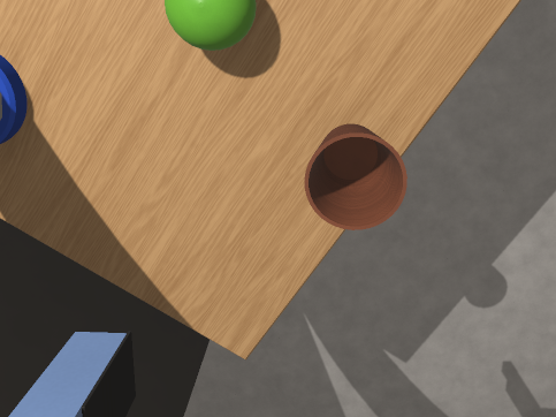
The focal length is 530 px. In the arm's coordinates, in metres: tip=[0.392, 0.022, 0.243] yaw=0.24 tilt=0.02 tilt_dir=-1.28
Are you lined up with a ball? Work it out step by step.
Ball: at (210, 4)
Going straight down, the gripper lands at: (332, 105)
Offset right in the image ≈ -0.088 m
Offset up in the image ≈ 0.080 m
Image right, in the arm's axes = (cos(yaw), sin(yaw)) = (cos(0.24), sin(0.24)) = (0.971, 0.238)
Image up, in the arm's axes = (-sin(yaw), cos(yaw)) = (-0.238, 0.971)
Move = offset right × image right + offset up × image up = -0.088 × (0.971, 0.238) + 0.080 × (-0.238, 0.971) = (-0.104, 0.057) m
Goal = tip + move = (0.392, 0.022) + (-0.104, 0.057) = (0.288, 0.079) m
Length of the move = √((-0.104)² + 0.057²) = 0.119 m
Lined up (within 0.02 m)? 0.119 ≥ 0.02, so no
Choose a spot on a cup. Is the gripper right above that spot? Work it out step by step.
Cup: at (355, 179)
Going straight down, the gripper lands at: (332, 105)
Offset right in the image ≈ 0.023 m
Offset up in the image ≈ -0.063 m
Image right, in the arm's axes = (cos(yaw), sin(yaw)) = (cos(0.24), sin(0.24)) = (0.971, 0.238)
Image up, in the arm's axes = (-sin(yaw), cos(yaw)) = (-0.238, 0.971)
Move = offset right × image right + offset up × image up = 0.023 × (0.971, 0.238) + (-0.063) × (-0.238, 0.971) = (0.037, -0.056) m
Goal = tip + move = (0.392, 0.022) + (0.037, -0.056) = (0.429, -0.034) m
Length of the move = √(0.037² + (-0.056)²) = 0.067 m
Lined up (within 0.02 m)? 0.067 ≥ 0.02, so no
